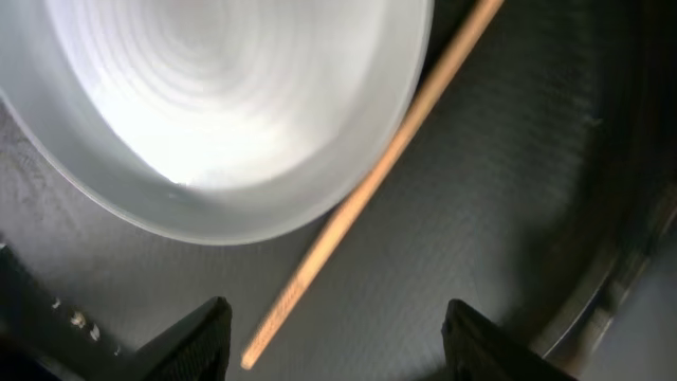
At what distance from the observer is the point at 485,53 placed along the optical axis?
129mm

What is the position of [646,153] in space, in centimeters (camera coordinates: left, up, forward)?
(-11.7, 1.3, 12.7)

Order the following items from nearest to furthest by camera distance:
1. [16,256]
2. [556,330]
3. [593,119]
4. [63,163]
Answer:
[593,119], [556,330], [63,163], [16,256]

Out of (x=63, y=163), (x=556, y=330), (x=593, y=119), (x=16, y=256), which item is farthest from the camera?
(x=16, y=256)

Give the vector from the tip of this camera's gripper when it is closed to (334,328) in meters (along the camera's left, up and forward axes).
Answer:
(0.000, -0.041, 0.093)

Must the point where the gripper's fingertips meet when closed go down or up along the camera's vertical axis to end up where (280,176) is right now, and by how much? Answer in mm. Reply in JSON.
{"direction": "up", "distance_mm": 41}

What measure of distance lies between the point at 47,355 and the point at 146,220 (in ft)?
0.547

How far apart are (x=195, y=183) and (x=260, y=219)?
0.128 ft

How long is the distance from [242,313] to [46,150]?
0.138 m

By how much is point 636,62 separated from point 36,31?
255mm

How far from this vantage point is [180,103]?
0.161 metres

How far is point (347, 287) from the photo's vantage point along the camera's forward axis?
0.582 feet

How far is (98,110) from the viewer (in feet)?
0.566

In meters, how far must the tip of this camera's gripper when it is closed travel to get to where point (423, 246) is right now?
0.079

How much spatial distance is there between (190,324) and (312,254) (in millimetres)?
101

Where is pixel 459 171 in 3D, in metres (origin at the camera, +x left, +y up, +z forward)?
(-0.053, 0.007, 0.146)

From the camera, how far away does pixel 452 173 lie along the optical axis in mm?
146

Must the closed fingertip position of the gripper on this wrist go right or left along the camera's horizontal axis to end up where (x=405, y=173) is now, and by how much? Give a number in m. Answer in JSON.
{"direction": "right", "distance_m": 0.031}

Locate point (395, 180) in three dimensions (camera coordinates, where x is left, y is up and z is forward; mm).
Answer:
(-26, 4, 153)

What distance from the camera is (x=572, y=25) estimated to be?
120 millimetres

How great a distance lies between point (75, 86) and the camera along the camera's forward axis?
0.558 feet

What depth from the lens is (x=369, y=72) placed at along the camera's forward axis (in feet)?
0.455

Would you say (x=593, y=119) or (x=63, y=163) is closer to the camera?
(x=593, y=119)

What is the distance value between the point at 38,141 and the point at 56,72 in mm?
39

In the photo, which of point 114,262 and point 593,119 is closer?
point 593,119

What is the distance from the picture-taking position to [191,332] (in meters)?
0.071

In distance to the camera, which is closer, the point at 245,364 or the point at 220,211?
the point at 220,211
